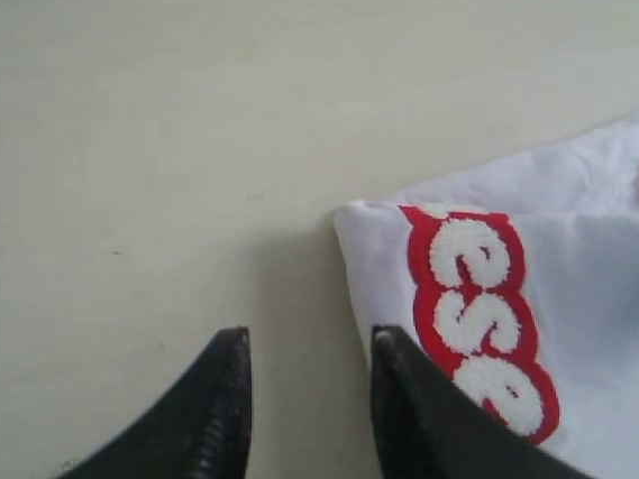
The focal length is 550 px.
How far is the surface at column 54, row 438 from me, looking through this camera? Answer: ~28.8 cm.
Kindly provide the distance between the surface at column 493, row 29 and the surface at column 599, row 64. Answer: ~8.3 cm.
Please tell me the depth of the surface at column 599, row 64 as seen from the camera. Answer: ~41.8 cm.
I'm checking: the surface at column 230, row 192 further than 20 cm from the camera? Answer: Yes.
